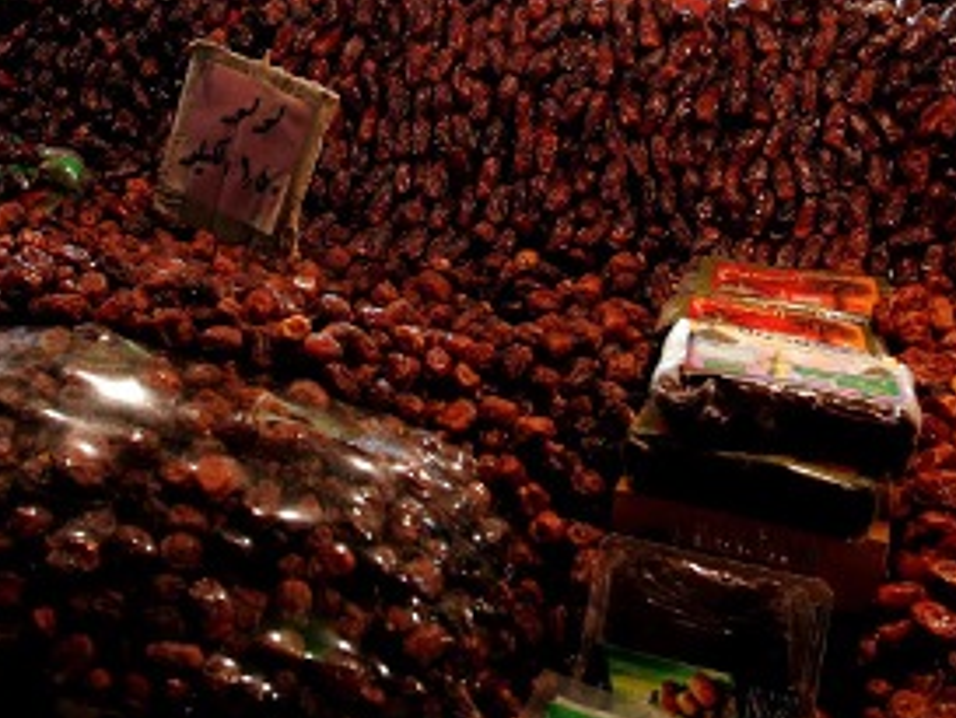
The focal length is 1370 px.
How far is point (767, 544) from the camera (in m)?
1.68
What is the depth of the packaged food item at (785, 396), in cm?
167.5
